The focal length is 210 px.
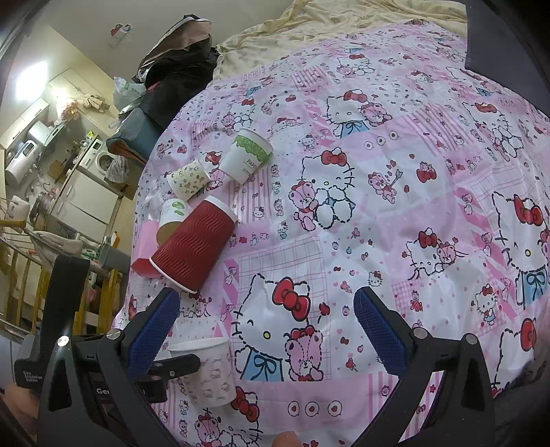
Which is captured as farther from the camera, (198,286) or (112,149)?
(112,149)

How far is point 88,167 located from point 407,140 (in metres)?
3.07

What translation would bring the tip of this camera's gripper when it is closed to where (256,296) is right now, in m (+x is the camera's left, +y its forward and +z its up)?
(0.013, 0.124, -0.048)

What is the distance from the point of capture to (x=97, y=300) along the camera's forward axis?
148.7 centimetres

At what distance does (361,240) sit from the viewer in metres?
0.23

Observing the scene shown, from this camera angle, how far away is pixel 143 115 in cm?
56.5

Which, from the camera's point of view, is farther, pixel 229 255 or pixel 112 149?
pixel 112 149

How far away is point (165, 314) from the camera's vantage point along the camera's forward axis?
0.09 m

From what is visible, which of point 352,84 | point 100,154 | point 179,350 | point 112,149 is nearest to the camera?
point 179,350

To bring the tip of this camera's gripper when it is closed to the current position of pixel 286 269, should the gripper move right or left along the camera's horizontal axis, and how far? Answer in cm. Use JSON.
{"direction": "right", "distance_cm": 2.4}

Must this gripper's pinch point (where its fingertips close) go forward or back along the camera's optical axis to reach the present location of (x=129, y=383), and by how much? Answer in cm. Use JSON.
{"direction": "back", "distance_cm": 8.8}

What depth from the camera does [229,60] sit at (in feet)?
2.97

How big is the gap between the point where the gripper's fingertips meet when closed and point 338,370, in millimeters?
128

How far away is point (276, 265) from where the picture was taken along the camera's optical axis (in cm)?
26.8

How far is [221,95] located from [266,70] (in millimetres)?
195

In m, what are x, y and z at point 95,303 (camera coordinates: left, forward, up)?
(1.643, 1.452, -0.723)

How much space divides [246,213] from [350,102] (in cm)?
28.8

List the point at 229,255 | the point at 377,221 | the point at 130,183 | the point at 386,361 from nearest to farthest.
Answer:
the point at 386,361, the point at 377,221, the point at 229,255, the point at 130,183

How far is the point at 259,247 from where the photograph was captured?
0.29 meters

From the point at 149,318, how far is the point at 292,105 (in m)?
0.47

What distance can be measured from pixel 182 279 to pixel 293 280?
0.472 ft

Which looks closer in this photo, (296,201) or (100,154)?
(296,201)

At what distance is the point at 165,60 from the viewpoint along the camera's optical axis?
792mm

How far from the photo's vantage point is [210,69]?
93.5cm

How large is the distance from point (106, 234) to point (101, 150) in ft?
4.01

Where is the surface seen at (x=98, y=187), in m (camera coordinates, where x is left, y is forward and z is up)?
(2.161, 2.061, 0.527)

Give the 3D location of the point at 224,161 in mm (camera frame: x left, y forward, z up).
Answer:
(69, 337, 111)
